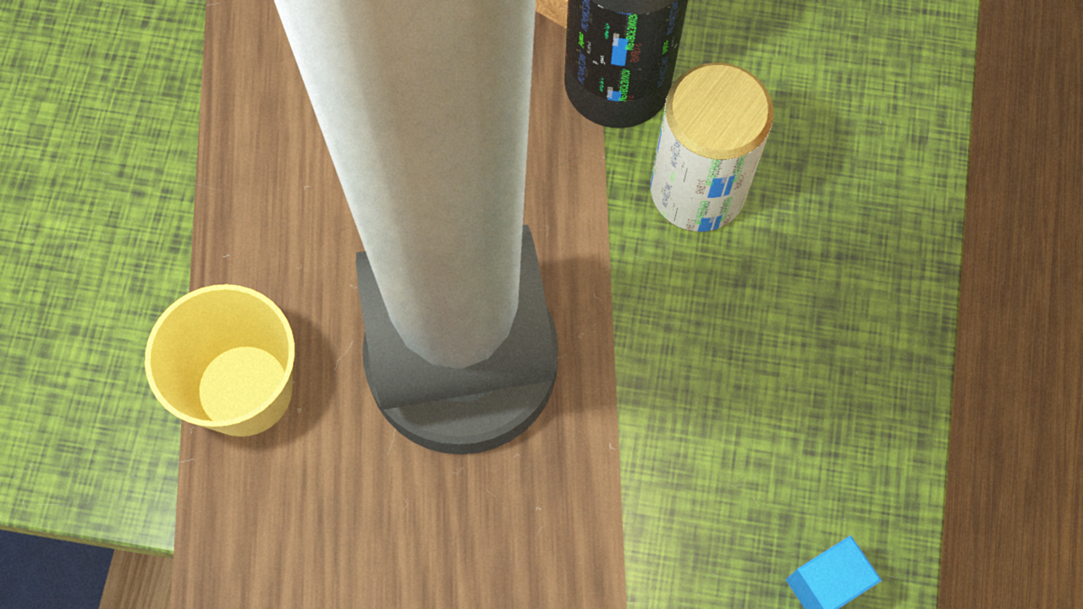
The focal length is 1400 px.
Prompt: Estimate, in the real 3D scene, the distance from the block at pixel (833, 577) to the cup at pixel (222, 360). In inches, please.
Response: Roughly 16.2 in.

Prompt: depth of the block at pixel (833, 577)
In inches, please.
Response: Roughly 32.9 in.

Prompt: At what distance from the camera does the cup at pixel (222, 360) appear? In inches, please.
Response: Roughly 36.1 in.

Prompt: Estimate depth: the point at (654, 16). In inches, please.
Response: Roughly 33.3 in.

